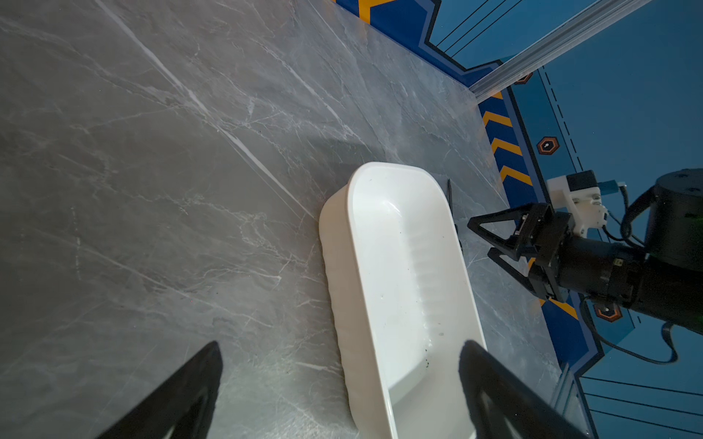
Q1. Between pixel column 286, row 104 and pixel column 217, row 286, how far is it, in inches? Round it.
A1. 7 inches.

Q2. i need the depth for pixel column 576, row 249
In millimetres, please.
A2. 277 millimetres.

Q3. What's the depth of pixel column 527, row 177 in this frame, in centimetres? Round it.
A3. 69 centimetres.

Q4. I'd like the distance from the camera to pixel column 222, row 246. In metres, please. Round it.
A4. 0.19 metres.

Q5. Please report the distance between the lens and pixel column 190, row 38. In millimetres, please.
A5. 218 millimetres.

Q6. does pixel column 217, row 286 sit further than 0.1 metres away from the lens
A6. Yep.

